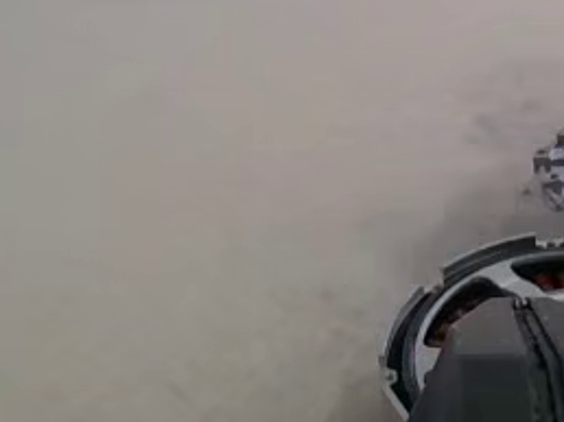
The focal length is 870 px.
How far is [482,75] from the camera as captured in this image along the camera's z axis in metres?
0.35

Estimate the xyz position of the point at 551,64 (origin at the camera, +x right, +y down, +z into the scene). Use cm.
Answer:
(11.3, -6.2, 35.0)

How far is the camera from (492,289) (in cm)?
17.9

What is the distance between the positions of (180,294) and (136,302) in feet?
0.04

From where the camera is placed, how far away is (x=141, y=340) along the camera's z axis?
235 mm

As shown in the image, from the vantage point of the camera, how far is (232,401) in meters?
0.21

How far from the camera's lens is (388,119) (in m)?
0.33

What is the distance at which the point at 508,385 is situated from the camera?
0.07 metres

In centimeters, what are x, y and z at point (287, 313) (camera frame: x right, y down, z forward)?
(0.2, 2.8, 23.3)

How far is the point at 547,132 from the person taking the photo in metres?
0.30

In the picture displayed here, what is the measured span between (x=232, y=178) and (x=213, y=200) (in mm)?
15

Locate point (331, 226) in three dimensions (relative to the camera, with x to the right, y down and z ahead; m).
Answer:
(0.016, 0.005, 0.267)

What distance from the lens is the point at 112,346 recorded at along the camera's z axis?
0.23 metres

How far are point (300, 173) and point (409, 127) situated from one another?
0.05 metres

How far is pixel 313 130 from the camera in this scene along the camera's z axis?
1.071 ft
